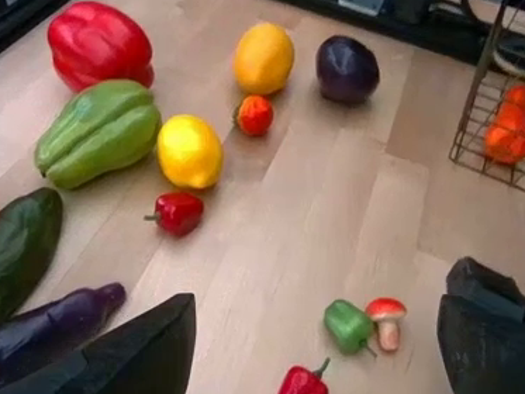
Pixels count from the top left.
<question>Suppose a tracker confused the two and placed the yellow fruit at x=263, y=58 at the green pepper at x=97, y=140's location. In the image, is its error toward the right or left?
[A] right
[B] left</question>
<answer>[B]</answer>
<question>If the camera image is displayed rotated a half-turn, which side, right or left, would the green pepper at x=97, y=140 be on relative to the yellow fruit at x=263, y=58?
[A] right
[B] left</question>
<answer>[A]</answer>
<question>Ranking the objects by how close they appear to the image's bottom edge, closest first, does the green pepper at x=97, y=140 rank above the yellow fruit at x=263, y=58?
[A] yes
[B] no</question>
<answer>[A]</answer>
